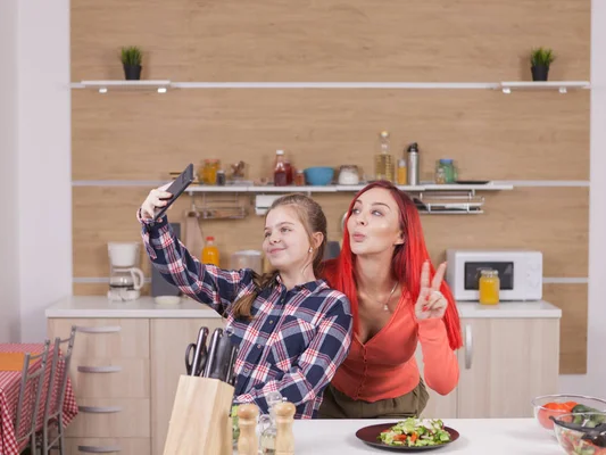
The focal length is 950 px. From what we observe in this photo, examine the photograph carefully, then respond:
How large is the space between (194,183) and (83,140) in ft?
2.04

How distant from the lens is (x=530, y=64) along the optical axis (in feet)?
15.7

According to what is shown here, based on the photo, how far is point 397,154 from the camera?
482 centimetres

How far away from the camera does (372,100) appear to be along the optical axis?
15.8 ft

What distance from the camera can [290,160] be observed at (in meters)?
4.82

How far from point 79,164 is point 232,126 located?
2.65 feet

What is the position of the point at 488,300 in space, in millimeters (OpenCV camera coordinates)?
(879, 348, 4497)

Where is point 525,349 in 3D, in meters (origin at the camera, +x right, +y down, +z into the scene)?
(1.03, 0.57, 4.40)

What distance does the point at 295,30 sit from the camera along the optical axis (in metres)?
4.79

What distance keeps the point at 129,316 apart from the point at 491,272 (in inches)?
67.9

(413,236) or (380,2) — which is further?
(380,2)

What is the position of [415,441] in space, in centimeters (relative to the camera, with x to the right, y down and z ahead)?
(26, 49, 218)

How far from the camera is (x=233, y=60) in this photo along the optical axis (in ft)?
15.7

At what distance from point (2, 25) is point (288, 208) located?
2.52m

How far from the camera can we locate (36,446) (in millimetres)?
3985

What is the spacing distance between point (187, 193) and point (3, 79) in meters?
1.05

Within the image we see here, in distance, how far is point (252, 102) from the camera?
4806 millimetres

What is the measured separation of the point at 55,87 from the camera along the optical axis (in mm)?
4784

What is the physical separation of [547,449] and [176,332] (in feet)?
8.08

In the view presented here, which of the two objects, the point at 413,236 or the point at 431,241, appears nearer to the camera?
the point at 413,236

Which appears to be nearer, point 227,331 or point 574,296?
point 227,331
